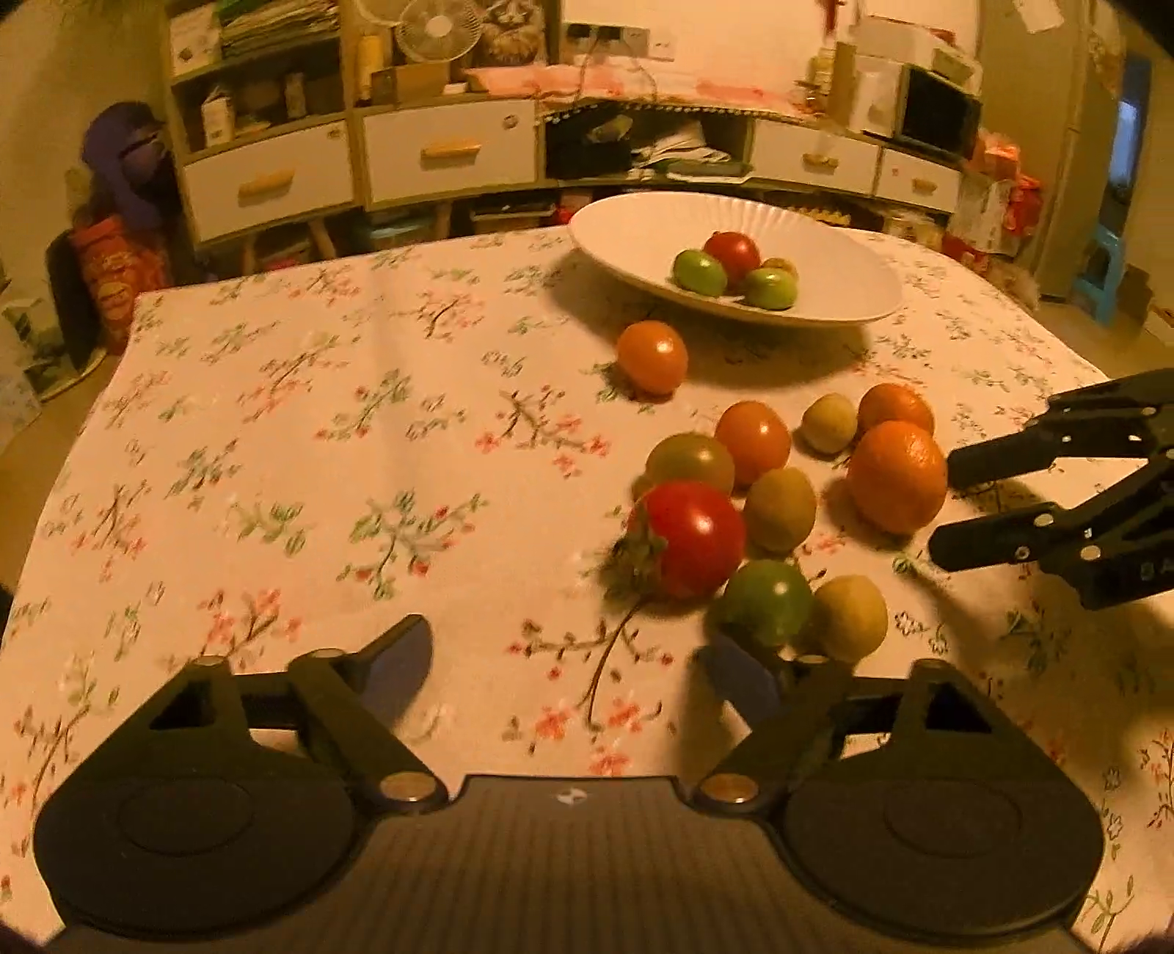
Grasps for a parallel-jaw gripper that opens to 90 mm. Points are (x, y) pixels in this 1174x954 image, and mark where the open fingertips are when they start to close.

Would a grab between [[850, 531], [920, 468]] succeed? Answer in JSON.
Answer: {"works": true}

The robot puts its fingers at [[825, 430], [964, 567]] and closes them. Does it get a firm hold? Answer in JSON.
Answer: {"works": false, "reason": "blocked"}

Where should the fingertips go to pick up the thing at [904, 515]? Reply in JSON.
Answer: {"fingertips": [[795, 475], [967, 517]]}

